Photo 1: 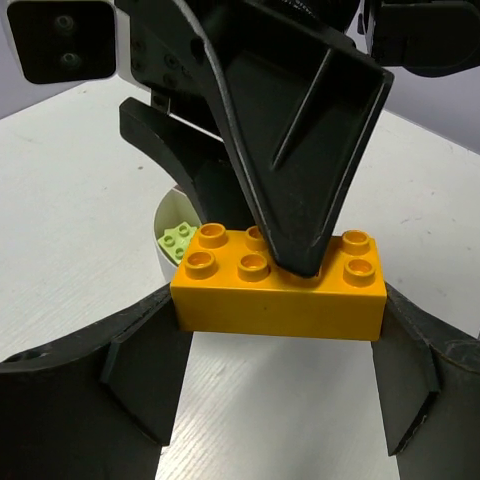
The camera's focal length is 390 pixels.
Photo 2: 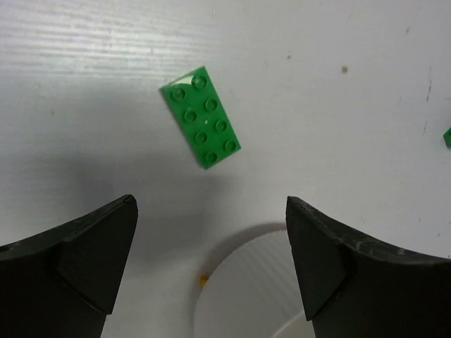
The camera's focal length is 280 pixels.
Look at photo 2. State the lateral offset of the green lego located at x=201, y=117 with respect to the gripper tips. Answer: 0.7 cm to the left
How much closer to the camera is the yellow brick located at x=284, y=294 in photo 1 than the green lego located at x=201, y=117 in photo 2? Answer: 7.2 cm
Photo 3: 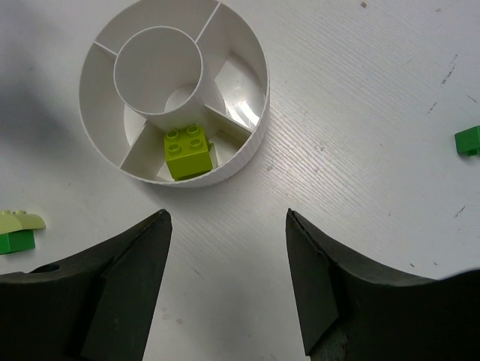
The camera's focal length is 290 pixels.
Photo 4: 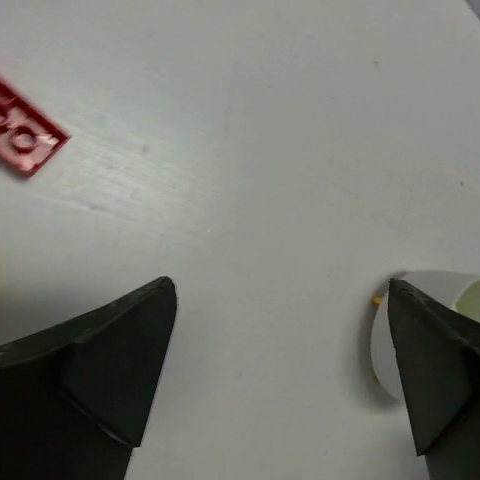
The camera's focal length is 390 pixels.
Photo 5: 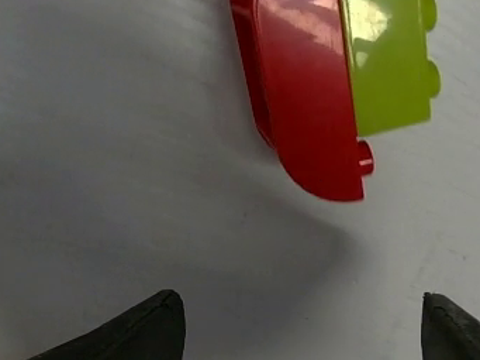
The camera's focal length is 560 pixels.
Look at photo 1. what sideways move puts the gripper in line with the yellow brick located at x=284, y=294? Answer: 0.2 cm to the right
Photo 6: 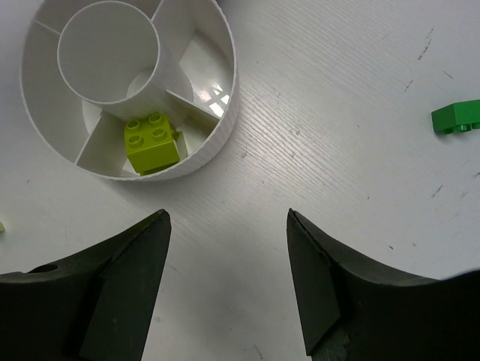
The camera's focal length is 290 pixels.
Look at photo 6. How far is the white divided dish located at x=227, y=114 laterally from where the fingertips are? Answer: 0.3 cm to the left
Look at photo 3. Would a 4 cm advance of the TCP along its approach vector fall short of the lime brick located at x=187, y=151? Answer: yes
